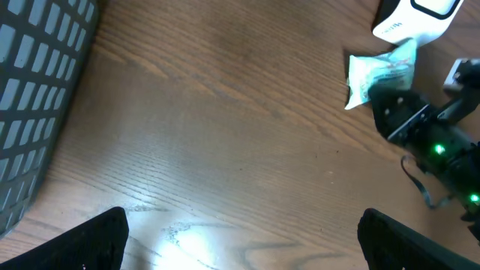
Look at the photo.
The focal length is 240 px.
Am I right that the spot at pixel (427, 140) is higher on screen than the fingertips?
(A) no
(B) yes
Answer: B
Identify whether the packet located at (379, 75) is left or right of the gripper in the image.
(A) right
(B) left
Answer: A
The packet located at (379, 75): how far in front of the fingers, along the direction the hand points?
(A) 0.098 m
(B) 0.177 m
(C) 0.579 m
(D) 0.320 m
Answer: D
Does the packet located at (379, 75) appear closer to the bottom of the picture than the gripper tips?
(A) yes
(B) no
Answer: B
